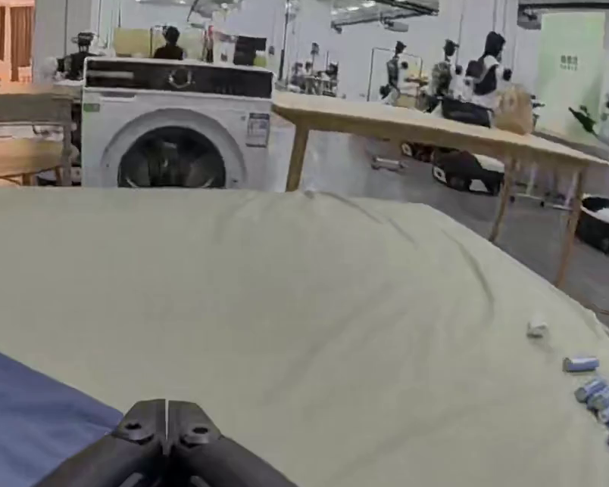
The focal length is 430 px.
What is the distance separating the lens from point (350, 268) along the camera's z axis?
2.141ft

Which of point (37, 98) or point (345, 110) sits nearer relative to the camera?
point (37, 98)

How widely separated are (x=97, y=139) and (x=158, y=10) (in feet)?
22.874

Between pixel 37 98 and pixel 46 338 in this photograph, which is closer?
pixel 46 338

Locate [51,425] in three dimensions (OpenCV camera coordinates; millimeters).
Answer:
(-176, 140, 260)

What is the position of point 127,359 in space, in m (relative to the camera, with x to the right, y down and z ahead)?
(-0.159, 0.112, 0.368)

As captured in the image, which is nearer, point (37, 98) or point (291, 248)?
point (291, 248)

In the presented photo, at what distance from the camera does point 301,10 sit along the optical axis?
6946 millimetres

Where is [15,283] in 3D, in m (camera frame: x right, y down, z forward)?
(-0.338, 0.054, 0.429)

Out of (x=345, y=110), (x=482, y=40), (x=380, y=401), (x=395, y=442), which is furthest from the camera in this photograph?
(x=482, y=40)

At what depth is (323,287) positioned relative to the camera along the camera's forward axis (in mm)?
580

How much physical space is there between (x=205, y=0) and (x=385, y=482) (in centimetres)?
798.5

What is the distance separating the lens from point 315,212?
34.34 inches

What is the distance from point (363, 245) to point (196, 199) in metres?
0.344

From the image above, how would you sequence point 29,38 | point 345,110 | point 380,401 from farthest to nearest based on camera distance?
point 29,38 > point 345,110 > point 380,401

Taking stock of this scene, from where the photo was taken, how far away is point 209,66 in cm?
117.6

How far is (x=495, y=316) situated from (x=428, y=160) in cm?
476.7

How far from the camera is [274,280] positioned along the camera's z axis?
57.3 centimetres

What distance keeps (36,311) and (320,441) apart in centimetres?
31.7

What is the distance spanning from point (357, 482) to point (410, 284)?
371 mm

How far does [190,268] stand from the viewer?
562 millimetres

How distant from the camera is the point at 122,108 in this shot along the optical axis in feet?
3.713

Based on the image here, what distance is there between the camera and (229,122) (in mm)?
1257
